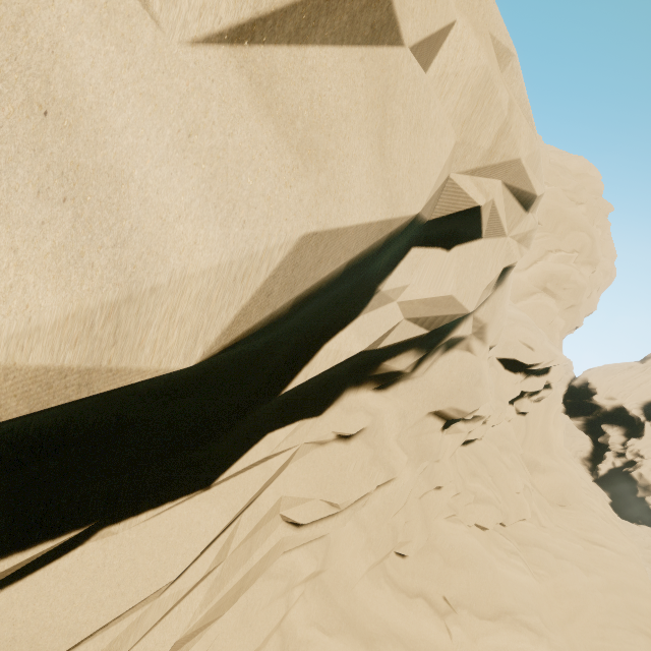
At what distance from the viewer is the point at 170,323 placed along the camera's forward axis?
1.38 metres

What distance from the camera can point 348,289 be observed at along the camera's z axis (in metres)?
2.92

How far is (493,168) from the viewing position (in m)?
3.98

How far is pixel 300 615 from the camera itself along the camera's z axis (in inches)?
273

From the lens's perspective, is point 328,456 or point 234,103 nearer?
point 234,103

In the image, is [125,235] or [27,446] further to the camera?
[27,446]

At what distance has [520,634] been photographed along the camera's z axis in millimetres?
10273

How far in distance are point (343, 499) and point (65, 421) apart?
14.8 ft

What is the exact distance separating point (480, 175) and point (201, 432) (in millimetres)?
4237

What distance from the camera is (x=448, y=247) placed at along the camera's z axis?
4309 millimetres

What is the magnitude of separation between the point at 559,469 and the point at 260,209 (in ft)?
74.8

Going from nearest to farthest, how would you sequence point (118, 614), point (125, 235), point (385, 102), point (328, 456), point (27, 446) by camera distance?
point (125, 235) < point (27, 446) < point (385, 102) < point (118, 614) < point (328, 456)

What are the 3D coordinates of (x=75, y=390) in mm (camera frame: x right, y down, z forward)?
(-982, 254, 1280)

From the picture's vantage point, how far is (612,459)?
6500 centimetres

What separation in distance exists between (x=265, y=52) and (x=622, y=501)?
90.3 metres

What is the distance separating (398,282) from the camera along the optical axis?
406cm

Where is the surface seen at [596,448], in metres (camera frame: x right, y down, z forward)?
(60.17, 27.21, 72.25)

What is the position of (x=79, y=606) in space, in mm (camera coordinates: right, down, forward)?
(-2114, 2420, 2801)

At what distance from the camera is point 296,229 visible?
1.59m

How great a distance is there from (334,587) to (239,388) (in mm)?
7540

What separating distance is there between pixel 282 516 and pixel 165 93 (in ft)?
18.0

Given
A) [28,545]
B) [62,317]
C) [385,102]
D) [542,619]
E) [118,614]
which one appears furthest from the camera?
[542,619]

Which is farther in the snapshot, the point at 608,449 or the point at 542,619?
the point at 608,449
